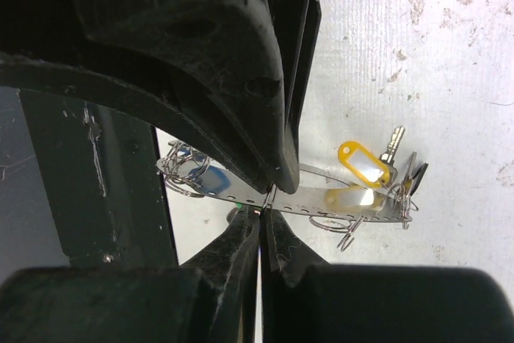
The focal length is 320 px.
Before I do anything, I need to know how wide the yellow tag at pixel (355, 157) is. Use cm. About 2.2cm across.
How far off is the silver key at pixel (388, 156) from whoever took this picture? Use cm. Estimated at 26.9cm.
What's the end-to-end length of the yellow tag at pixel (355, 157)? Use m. close to 0.051m
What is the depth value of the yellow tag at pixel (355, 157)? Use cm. It's about 27.1cm away.
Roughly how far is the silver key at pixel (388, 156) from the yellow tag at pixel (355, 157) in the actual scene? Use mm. It's about 27mm.
